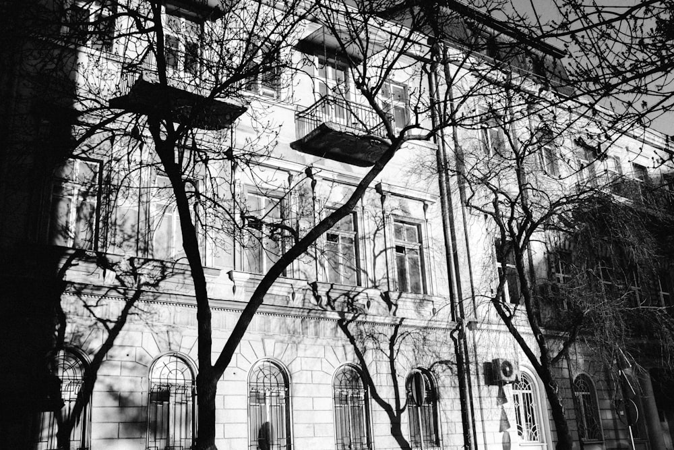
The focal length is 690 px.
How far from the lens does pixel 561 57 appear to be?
8.18 meters

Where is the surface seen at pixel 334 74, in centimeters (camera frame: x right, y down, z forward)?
(-7, -423, 1931)

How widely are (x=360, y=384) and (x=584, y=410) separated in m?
8.81

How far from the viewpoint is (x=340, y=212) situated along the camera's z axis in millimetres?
11617

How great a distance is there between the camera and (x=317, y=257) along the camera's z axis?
656 inches

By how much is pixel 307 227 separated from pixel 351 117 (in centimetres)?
374

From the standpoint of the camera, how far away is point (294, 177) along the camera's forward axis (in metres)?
16.7

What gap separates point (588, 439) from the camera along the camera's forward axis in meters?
20.8

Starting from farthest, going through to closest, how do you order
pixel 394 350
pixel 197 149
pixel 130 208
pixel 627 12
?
pixel 394 350
pixel 130 208
pixel 197 149
pixel 627 12

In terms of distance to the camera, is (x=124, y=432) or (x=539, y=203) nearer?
(x=124, y=432)

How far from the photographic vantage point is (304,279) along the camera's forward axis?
1614 centimetres

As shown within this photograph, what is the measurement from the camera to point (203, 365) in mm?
9984

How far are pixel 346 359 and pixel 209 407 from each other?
22.5 ft

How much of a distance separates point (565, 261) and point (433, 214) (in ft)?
13.3

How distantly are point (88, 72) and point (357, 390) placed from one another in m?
9.32

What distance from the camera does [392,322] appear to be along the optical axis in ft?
56.7

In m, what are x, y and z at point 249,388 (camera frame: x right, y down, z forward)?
(-1.86, 3.47, 14.54)

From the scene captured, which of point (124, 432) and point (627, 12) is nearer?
point (627, 12)

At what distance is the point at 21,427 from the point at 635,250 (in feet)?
50.0

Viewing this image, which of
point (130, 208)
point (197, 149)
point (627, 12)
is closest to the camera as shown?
point (627, 12)

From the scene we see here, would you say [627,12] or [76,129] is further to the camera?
[76,129]

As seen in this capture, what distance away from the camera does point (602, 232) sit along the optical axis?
19078 millimetres

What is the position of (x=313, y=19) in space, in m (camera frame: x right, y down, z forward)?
(-0.59, -5.25, 17.55)
